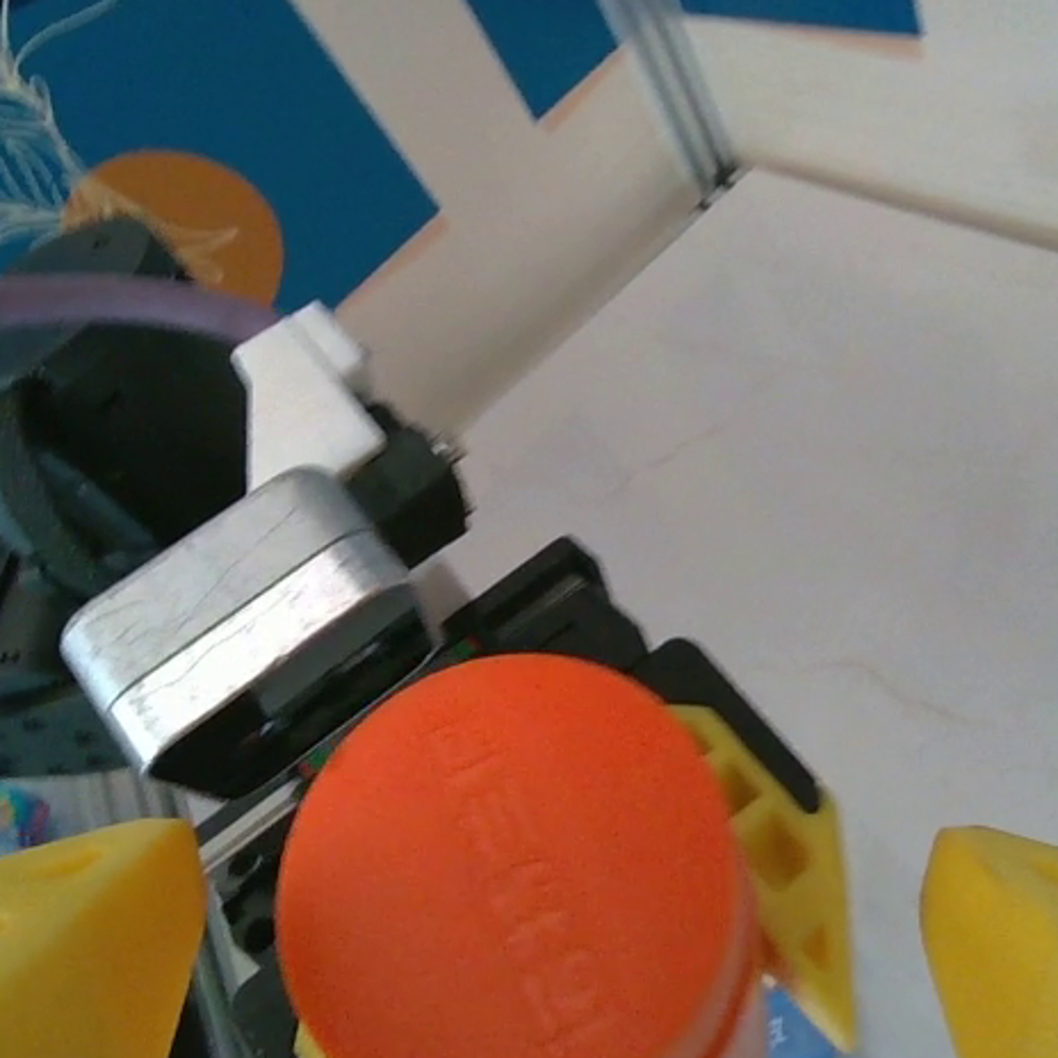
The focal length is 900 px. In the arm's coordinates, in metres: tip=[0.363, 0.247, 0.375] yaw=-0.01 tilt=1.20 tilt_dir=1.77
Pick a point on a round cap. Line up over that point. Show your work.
Round cap: at (516, 904)
Going straight down, the gripper lands at: (562, 865)
Gap right in the picture ≈ -0.002 m
Gap up in the picture ≈ -0.005 m
Picture right, in the arm's axes = (cos(yaw), sin(yaw)) = (cos(-0.01), sin(-0.01)) = (1.000, -0.010)
Picture up, in the arm's axes = (-sin(yaw), cos(yaw)) = (0.010, 1.000)
Move = gap right × picture right + gap up × picture up = -0.002 × (1.000, -0.010) + (-0.005) × (0.010, 1.000) = (-0.002, -0.005) m
Target = tip + move = (0.363, 0.247) + (-0.002, -0.005) = (0.361, 0.242) m
Distance to move = √((-0.002)² + (-0.005)²) = 0.005 m
Lined up to begin with (within 0.02 m)? 0.005 < 0.02, so yes
